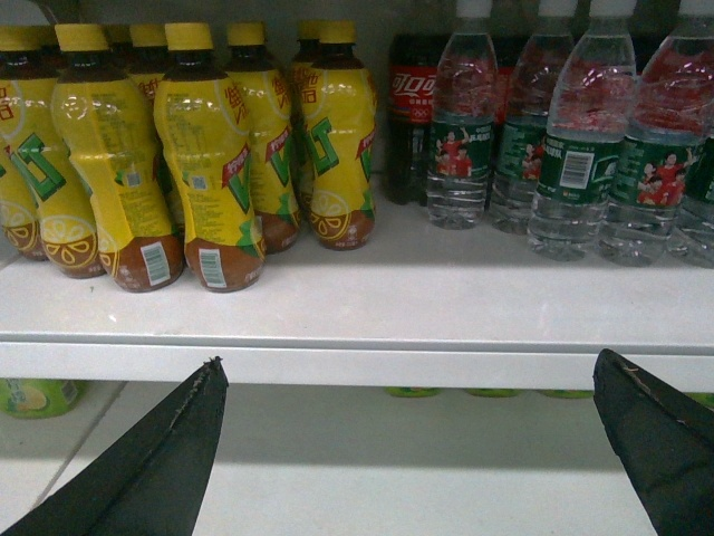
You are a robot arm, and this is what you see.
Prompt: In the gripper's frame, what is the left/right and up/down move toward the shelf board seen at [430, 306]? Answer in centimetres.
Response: 4.6 centimeters right, then 14.2 centimeters down

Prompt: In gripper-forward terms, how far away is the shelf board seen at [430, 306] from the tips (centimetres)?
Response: approximately 23.7 centimeters

